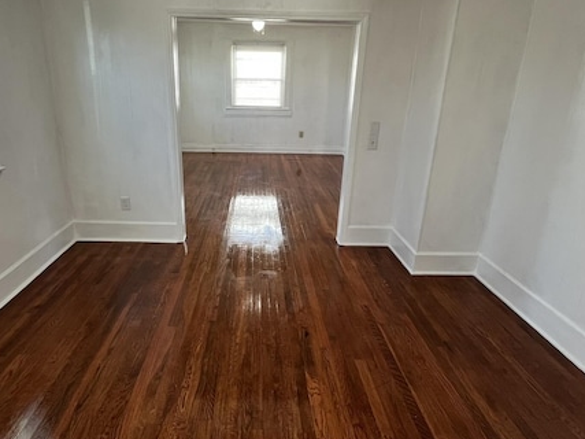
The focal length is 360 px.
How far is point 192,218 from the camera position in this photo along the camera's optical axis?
13.0 feet

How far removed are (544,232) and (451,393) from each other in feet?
4.05

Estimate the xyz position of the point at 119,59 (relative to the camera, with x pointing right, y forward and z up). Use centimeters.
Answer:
(-141, 273, 130)

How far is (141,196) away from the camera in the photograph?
3.19 m

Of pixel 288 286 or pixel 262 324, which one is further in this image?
pixel 288 286

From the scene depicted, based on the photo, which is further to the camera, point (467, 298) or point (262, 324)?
point (467, 298)

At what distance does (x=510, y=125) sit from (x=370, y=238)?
145cm

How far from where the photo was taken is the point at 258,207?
4423 mm

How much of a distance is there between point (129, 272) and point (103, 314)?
1.82 ft

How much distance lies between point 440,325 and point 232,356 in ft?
4.42

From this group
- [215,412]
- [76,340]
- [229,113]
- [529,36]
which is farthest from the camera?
[229,113]

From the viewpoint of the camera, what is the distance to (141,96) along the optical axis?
2850 mm

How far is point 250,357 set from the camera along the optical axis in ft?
6.68

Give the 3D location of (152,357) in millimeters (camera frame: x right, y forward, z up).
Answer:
(-782, 1979, -754)

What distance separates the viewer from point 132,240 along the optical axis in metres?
3.31

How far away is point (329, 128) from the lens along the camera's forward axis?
294 inches

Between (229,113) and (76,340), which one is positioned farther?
(229,113)

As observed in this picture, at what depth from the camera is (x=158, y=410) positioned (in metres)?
1.67

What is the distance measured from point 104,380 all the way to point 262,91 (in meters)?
6.35

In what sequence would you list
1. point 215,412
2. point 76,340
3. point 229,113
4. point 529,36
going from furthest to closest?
point 229,113, point 529,36, point 76,340, point 215,412

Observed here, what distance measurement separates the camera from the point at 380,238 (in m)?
3.53

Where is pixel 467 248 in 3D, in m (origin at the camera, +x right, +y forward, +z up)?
(1.39, 3.05, -0.22)

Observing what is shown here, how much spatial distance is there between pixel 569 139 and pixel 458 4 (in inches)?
43.2
